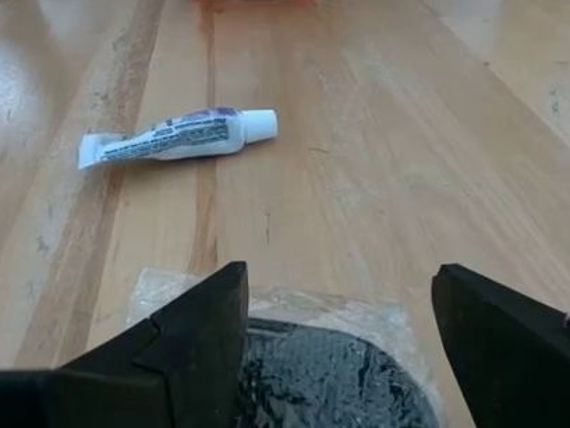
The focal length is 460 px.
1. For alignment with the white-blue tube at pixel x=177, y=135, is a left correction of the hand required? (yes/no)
Yes.
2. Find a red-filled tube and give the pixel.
This image doesn't seem to have a red-filled tube in it.
